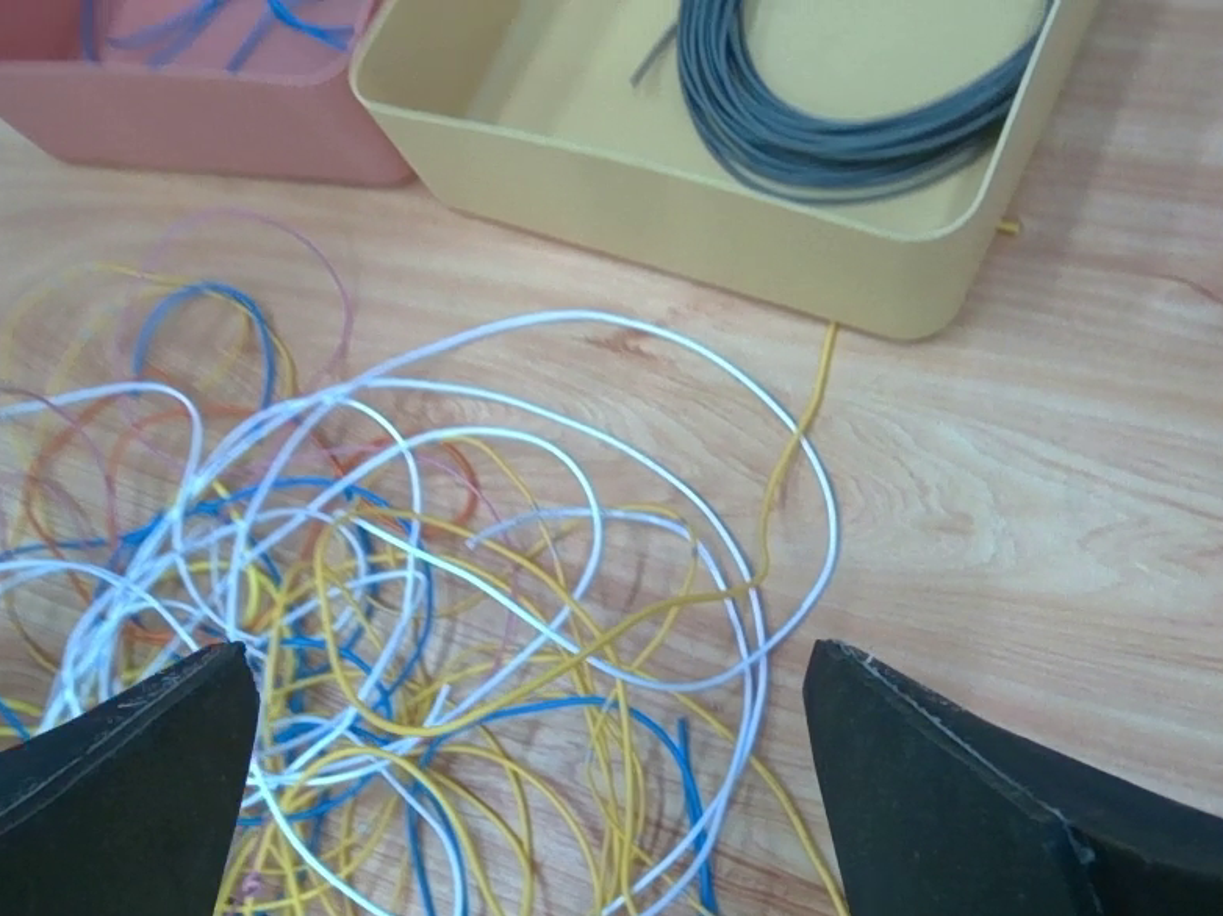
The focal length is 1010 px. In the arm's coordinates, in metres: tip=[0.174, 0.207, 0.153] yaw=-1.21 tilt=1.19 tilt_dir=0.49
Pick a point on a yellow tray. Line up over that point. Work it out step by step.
Yellow tray: at (552, 150)
Going straight down, the gripper lands at: (681, 754)
Offset right in the picture ≈ -0.017 m
Offset up in the picture ≈ 0.155 m
Picture right, in the arm's axes = (cos(yaw), sin(yaw)) = (cos(-1.21), sin(-1.21)) = (0.353, -0.936)
Picture up, in the arm's axes = (-sin(yaw), cos(yaw)) = (0.936, 0.353)
Move = offset right * picture right + offset up * picture up = -0.017 * (0.353, -0.936) + 0.155 * (0.936, 0.353) = (0.139, 0.071) m
New position = tip + move = (0.174, 0.207) + (0.139, 0.071) = (0.313, 0.278) m
Distance to move = sqrt(0.139^2 + 0.071^2) = 0.156 m
Lined up before the move (within 0.02 m)? 0.156 >= 0.02, so no
